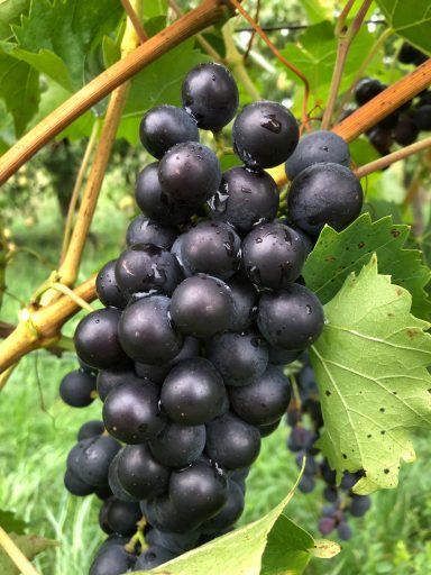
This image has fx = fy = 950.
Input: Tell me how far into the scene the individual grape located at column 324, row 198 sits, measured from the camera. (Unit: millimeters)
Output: I'd say 250 mm.
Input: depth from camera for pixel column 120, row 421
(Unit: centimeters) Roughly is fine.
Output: Approximately 24 cm.
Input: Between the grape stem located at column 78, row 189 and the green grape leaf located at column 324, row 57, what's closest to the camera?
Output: Looks like the grape stem.
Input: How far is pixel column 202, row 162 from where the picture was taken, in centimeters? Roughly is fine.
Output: Around 24 cm.
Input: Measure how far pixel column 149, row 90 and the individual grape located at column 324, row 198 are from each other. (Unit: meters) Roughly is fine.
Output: Straight line: 0.10 m.
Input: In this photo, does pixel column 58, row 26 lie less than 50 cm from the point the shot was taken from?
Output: Yes.
